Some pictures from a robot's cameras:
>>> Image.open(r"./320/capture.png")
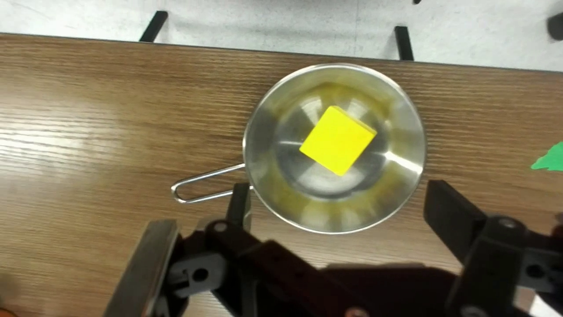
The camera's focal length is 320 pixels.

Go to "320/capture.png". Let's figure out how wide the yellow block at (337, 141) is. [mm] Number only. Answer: 41
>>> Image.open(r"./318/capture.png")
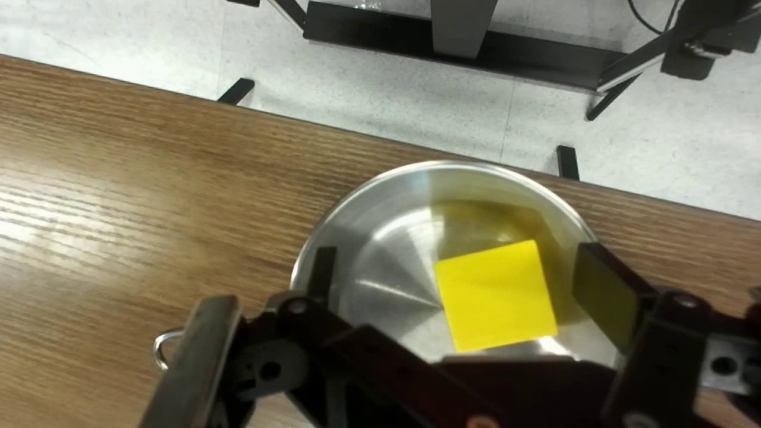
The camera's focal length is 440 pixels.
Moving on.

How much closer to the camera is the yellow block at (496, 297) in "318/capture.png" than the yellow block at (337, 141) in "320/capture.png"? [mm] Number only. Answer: 66
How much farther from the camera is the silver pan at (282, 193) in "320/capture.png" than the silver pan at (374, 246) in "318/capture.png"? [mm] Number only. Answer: 76
